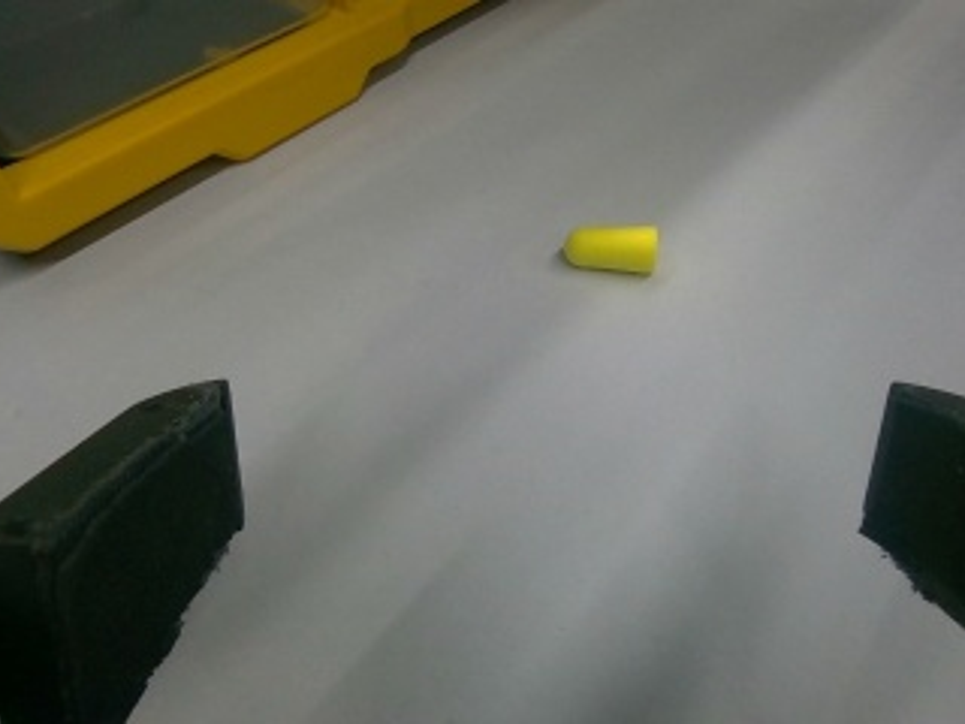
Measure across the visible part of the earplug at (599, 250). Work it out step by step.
Actual size ~ 2.6 cm
Endpoints: (562, 250), (658, 250)
Size in the image = 658 - 562 = 96 px
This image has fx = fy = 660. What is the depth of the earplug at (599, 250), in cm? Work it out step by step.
Distance from the camera = focal length * actual size / size in the image = 660 * 2.6 / 96 = 17.9 cm
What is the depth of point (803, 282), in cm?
18.3
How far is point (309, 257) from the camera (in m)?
0.190
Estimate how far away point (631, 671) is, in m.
0.123
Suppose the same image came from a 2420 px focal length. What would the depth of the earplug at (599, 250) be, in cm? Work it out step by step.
Distance from the camera = focal length * actual size / size in the image = 2420 * 2.6 / 96 = 65.5 cm
